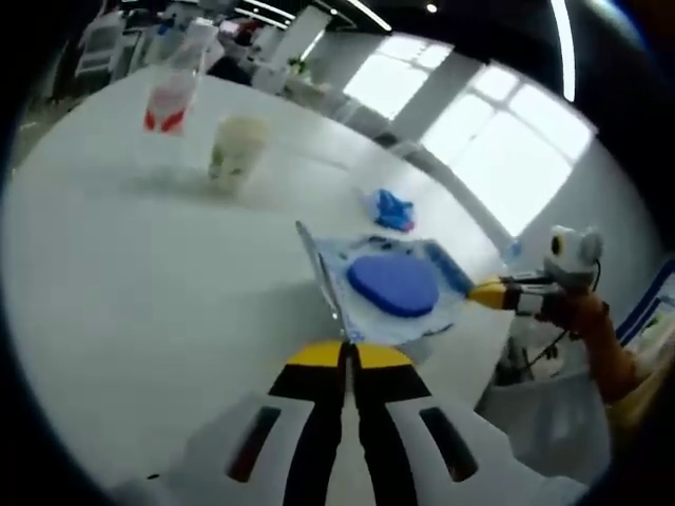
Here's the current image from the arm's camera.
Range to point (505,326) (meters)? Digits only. 0.50
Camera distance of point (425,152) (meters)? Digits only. 2.54
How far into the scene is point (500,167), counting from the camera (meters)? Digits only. 1.91
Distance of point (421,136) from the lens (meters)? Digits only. 2.59
